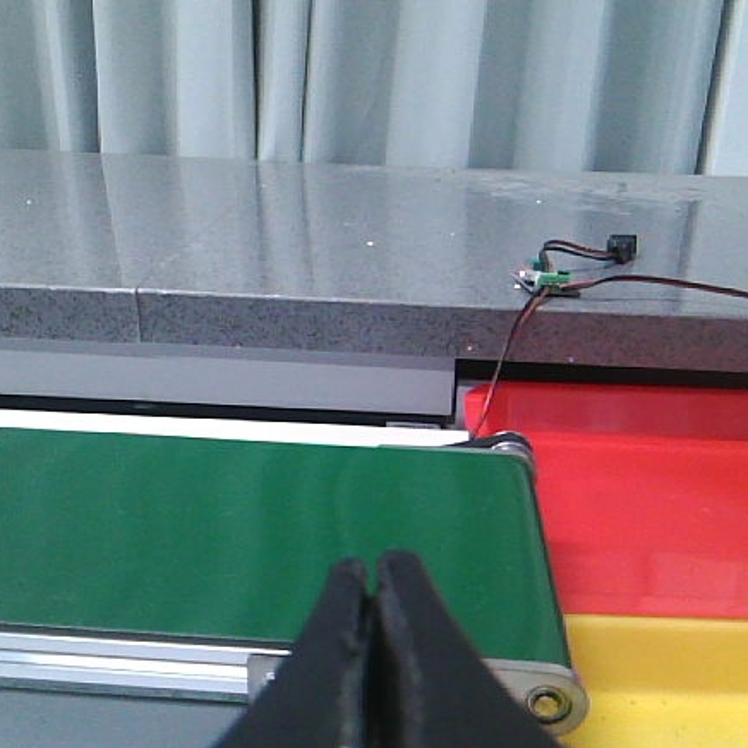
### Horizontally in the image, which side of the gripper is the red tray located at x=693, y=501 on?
Right.

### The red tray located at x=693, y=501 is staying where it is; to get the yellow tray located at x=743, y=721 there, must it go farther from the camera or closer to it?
Farther.

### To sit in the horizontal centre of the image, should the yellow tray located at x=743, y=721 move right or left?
Left.

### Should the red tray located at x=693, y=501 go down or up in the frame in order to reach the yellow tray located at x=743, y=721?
Down.

